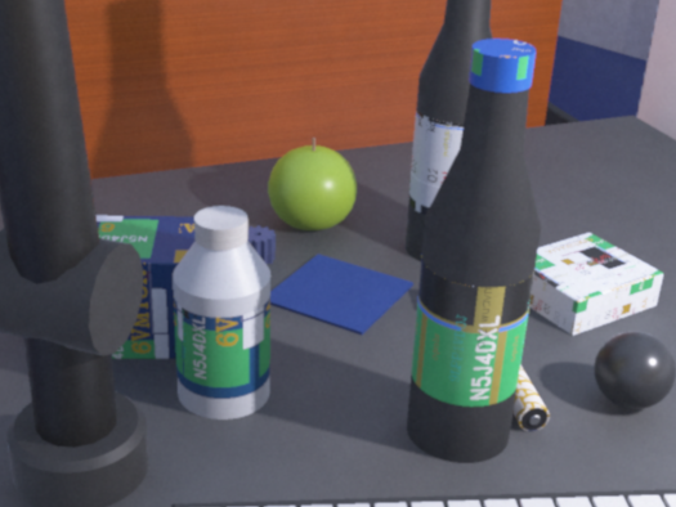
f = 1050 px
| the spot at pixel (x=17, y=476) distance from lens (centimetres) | 54.2 |
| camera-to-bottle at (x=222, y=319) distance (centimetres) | 58.8 |
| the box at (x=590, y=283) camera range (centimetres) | 72.8 |
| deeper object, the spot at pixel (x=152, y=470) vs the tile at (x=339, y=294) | tile at (x=339, y=294) |
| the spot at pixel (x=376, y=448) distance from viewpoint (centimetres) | 60.3 |
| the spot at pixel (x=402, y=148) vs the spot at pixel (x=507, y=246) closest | spot at pixel (x=507, y=246) |
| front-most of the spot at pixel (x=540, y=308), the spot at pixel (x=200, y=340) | spot at pixel (x=200, y=340) |
